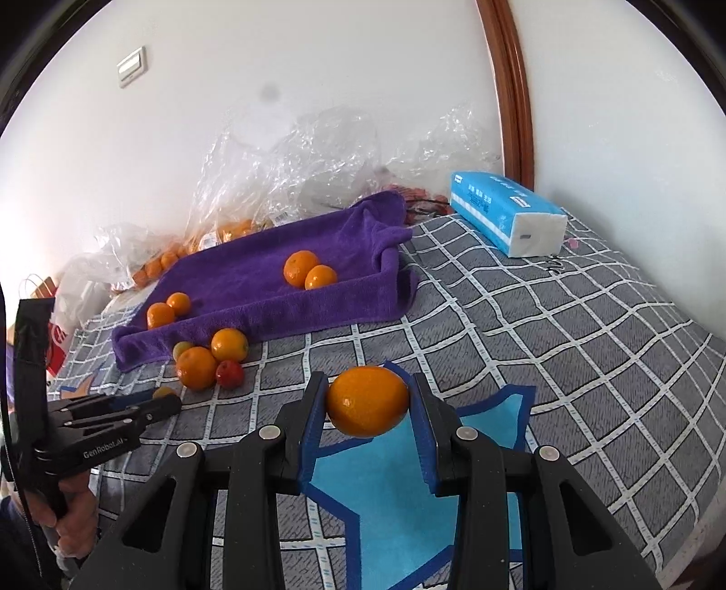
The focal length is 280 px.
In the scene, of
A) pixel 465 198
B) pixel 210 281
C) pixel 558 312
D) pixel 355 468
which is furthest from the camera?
pixel 210 281

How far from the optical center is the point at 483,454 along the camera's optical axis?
0.218 ft

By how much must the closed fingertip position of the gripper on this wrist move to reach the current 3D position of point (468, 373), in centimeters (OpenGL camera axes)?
(6.6, -0.6, -4.6)

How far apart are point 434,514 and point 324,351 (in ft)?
0.476

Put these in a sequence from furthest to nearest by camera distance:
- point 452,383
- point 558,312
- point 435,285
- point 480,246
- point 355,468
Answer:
point 480,246, point 435,285, point 558,312, point 452,383, point 355,468

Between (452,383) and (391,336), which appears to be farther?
(391,336)

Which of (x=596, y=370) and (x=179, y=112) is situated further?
(x=179, y=112)

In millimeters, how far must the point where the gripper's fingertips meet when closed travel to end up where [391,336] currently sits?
97

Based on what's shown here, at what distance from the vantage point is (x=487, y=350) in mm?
171

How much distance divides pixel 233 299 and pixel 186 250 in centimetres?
28.8

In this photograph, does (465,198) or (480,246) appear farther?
(465,198)

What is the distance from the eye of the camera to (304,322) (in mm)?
239

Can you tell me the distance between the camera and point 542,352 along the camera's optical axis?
172mm

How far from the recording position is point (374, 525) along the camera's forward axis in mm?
110

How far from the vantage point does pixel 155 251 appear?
17.16 inches

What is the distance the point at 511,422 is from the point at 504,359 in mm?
46

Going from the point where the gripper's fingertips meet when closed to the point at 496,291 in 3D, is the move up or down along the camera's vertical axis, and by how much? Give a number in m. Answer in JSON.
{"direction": "up", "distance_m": 0.052}

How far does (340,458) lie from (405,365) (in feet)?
0.259

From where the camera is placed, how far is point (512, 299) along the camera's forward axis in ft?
0.708

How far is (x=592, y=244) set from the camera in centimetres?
28.6

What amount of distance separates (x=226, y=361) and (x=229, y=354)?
0.012 metres

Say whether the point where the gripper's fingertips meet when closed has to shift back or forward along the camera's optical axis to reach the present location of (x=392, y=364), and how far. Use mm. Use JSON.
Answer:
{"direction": "forward", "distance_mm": 69}

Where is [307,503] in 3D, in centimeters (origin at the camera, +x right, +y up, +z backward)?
(-3.2, -10.4, -12.1)

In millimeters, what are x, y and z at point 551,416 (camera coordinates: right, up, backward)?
(108, -63, -130)

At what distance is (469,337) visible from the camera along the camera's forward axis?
0.620ft

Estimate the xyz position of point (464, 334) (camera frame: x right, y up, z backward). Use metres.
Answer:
(0.070, -0.018, -0.193)

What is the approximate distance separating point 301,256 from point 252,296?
0.077 metres
